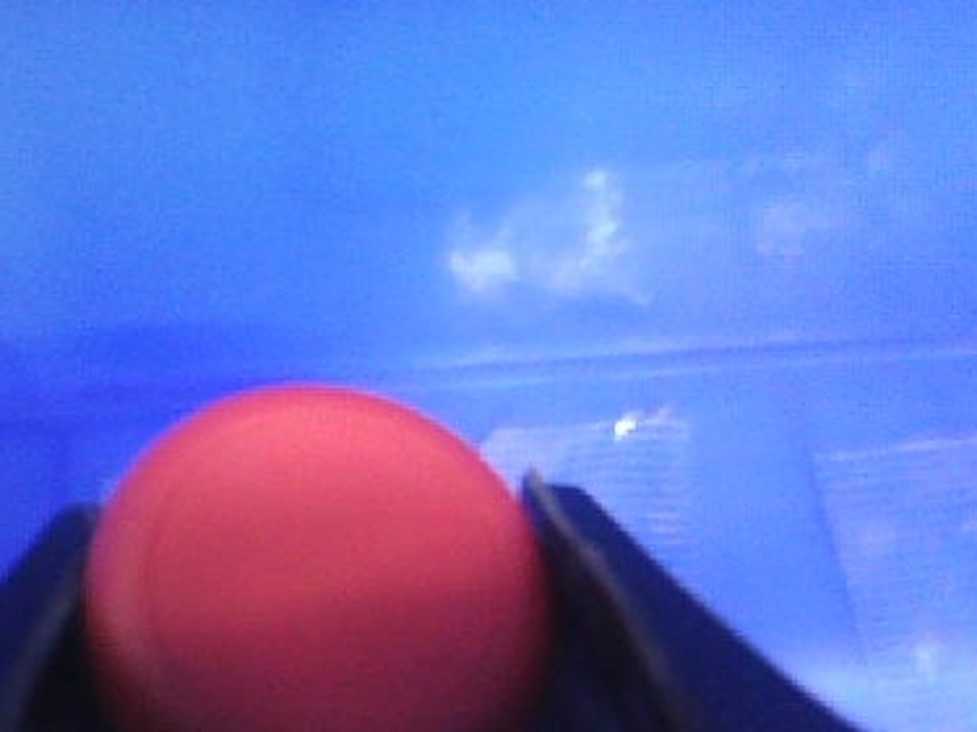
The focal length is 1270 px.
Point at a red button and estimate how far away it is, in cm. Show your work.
Position in the image: (319, 587)
Edge pixels: (87, 610), (548, 610)
Apparent size = 548 − 87 = 461 px
True size ≈ 3.5 cm
Depth = focal length × true size / apparent size = 1270 × 3.5 / 461 = 9.6 cm
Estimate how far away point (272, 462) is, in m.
0.099
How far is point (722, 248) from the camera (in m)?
0.153
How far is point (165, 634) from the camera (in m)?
0.091
